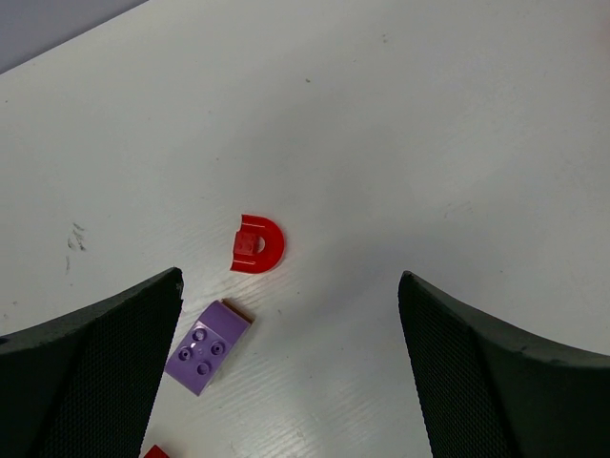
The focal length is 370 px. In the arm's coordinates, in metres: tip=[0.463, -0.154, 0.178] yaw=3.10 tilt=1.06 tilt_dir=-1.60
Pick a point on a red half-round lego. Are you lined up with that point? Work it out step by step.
Red half-round lego: pixel (257, 244)
Going straight down, the gripper lands at: (300, 287)
Gap right in the image ≈ -0.035 m
Gap up in the image ≈ 0.034 m
Image right, in the arm's axes = (cos(yaw), sin(yaw)) = (cos(3.10), sin(3.10)) = (-0.999, 0.042)
Image up, in the arm's axes = (-sin(yaw), cos(yaw)) = (-0.042, -0.999)
Move = gap right × image right + gap up × image up = -0.035 × (-0.999, 0.042) + 0.034 × (-0.042, -0.999) = (0.034, -0.035) m
Target = tip + move = (0.463, -0.154) + (0.034, -0.035) = (0.497, -0.189) m
Length of the move = √(0.034² + (-0.035)²) = 0.049 m
Lined up (within 0.02 m)? 0.049 ≥ 0.02, so no
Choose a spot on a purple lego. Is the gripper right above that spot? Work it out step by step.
Purple lego: pixel (207, 346)
Going straight down, the gripper lands at: (300, 287)
Gap right in the image ≈ -0.063 m
Gap up in the image ≈ -0.044 m
Image right, in the arm's axes = (cos(yaw), sin(yaw)) = (cos(3.10), sin(3.10)) = (-0.999, 0.042)
Image up, in the arm's axes = (-sin(yaw), cos(yaw)) = (-0.042, -0.999)
Move = gap right × image right + gap up × image up = -0.063 × (-0.999, 0.042) + (-0.044) × (-0.042, -0.999) = (0.065, 0.041) m
Target = tip + move = (0.463, -0.154) + (0.065, 0.041) = (0.528, -0.113) m
Length of the move = √(0.065² + 0.041²) = 0.077 m
Lined up (within 0.02 m)? 0.077 ≥ 0.02, so no
